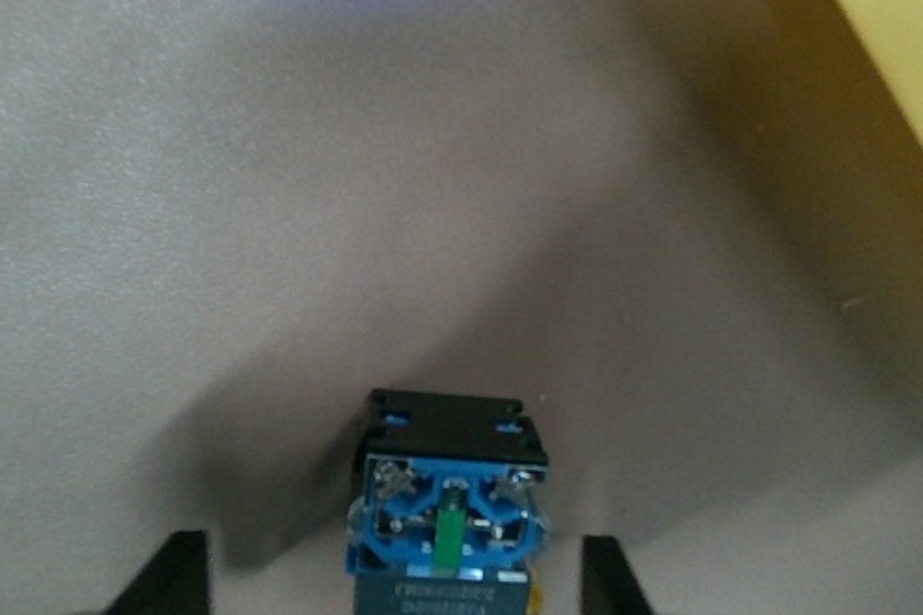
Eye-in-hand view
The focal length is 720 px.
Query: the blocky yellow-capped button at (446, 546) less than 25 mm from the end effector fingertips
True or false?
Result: false
